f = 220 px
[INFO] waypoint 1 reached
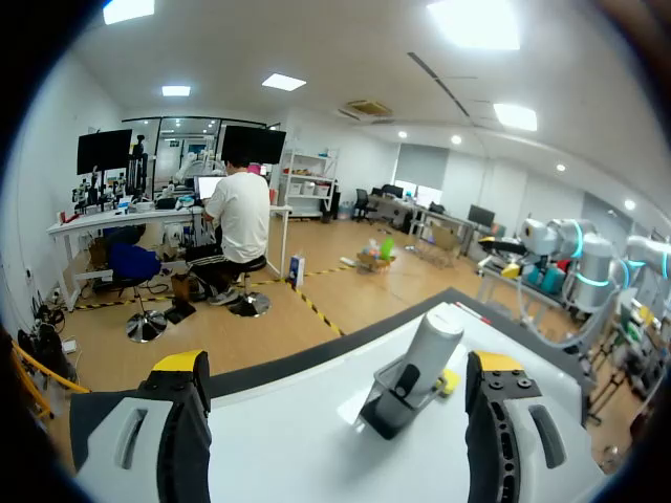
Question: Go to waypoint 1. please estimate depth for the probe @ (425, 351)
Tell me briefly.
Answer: The probe @ (425, 351) appears at a camera distance of 0.20 m.

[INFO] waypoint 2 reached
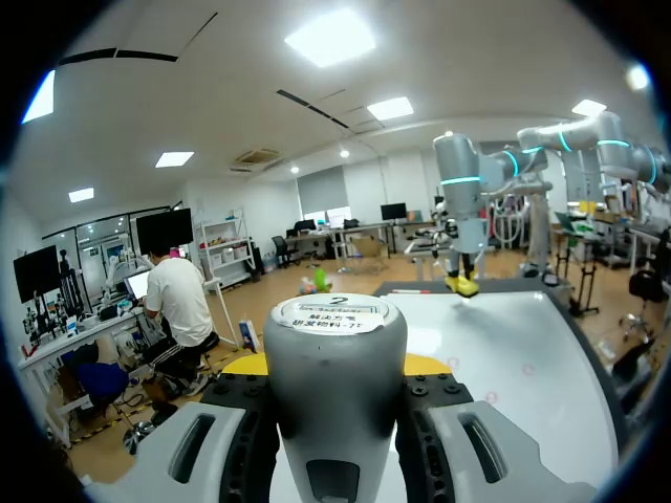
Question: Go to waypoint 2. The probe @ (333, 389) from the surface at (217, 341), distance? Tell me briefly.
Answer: The probe @ (333, 389) and the surface at (217, 341) are 1.69 m apart.

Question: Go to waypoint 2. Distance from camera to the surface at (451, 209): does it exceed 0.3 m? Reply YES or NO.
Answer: YES

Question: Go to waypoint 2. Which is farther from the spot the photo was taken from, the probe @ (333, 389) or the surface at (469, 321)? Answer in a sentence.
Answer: Measured from the camera, the farther of the probe @ (333, 389) and the surface at (469, 321) is the surface at (469, 321).

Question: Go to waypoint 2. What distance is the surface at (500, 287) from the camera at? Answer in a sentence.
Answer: The z-distance from the camera to the surface at (500, 287) is 0.63 m.

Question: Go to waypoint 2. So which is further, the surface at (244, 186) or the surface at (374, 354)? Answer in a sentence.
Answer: Measured from the camera, the farther of the surface at (244, 186) and the surface at (374, 354) is the surface at (244, 186).

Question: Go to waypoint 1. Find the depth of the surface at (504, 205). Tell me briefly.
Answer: The depth at the surface at (504, 205) is 3.80 m.

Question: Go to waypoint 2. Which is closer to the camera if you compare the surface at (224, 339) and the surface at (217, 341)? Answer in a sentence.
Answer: Measured from the camera, the closer of the surface at (224, 339) and the surface at (217, 341) is the surface at (217, 341).

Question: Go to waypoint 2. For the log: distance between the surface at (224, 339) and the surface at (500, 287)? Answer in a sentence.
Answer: In the real scene, the surface at (224, 339) and the surface at (500, 287) are separated by 2.40 m, point to point.

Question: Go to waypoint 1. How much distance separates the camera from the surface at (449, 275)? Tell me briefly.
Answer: The depth at the surface at (449, 275) is 3.22 m.

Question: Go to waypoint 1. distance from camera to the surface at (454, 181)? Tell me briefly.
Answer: The depth of the surface at (454, 181) is 4.62 m.

